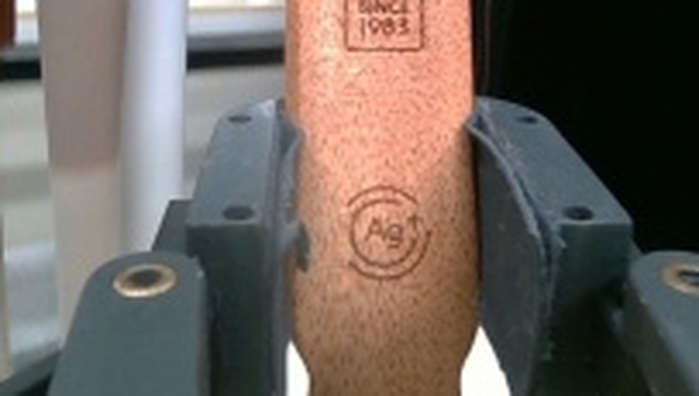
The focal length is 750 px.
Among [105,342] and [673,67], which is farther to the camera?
[673,67]

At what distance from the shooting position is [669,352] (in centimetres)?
6.4

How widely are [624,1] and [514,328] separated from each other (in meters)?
1.373

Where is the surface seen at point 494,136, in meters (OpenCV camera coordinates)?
(0.017, -0.008, 0.091)

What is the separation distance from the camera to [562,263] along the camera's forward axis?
0.076 meters

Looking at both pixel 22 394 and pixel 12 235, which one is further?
pixel 12 235

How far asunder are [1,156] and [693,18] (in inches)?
49.22

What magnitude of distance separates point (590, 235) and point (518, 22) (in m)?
1.420

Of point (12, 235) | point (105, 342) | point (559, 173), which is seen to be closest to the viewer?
point (105, 342)

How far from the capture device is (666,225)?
1346mm

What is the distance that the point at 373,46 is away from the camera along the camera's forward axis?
9.2 cm

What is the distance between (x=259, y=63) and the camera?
45.97 inches

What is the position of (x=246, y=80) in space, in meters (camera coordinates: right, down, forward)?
(-0.231, -0.262, 1.630)

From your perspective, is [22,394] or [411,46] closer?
[22,394]

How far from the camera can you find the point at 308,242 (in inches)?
3.48

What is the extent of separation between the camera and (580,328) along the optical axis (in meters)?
0.079

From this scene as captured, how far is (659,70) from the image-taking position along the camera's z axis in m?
1.297

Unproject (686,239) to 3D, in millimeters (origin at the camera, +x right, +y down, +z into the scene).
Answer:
(573, 66, 1320)

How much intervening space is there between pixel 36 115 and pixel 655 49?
1.135m

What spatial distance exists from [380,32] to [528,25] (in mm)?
1420

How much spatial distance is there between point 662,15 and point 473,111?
4.324ft

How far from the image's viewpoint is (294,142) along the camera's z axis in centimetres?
8.8

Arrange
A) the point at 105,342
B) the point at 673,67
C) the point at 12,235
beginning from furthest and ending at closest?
the point at 12,235
the point at 673,67
the point at 105,342
